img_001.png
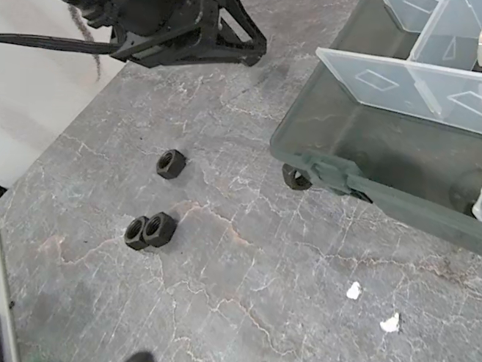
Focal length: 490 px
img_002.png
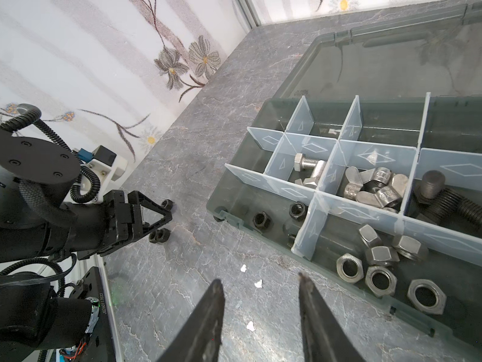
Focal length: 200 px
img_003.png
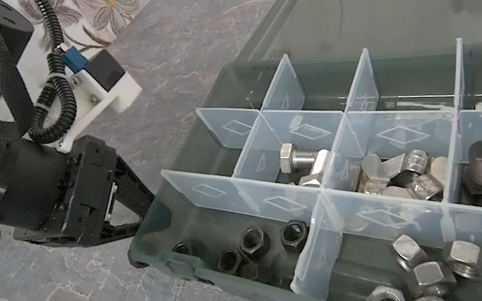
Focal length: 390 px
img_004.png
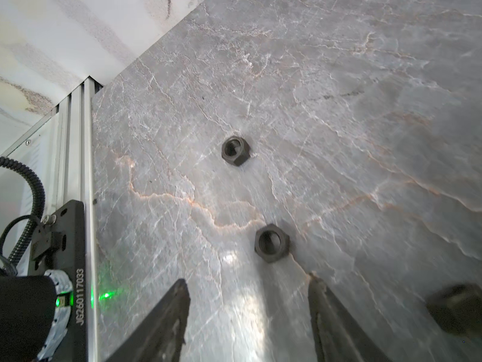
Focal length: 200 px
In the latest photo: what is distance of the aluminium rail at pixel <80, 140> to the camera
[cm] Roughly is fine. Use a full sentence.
The camera sees the aluminium rail at pixel <80, 140> at a depth of 29 cm.
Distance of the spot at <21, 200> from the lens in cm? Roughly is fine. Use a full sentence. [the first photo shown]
From where the picture was taken, the spot at <21, 200> is about 62 cm away.
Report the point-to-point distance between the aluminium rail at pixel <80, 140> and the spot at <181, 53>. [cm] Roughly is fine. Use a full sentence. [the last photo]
The estimated distance from the spot at <181, 53> to the aluminium rail at pixel <80, 140> is 18 cm.
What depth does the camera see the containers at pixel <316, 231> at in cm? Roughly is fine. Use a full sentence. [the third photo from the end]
Relative to the camera, the containers at pixel <316, 231> sits at a depth of 22 cm.
